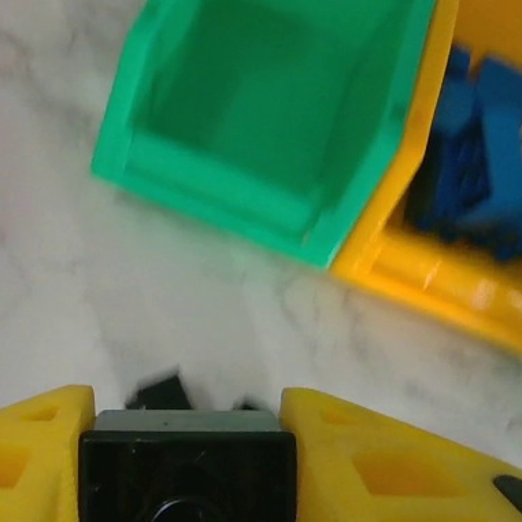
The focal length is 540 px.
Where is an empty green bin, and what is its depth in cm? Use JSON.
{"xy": [213, 191], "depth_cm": 24.5}
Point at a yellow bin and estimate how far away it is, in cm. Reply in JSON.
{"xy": [459, 293], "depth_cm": 24.7}
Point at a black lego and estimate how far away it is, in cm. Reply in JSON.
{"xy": [162, 393], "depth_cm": 21.8}
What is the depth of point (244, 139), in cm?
30.0
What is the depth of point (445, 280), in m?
0.245
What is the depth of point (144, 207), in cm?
27.8
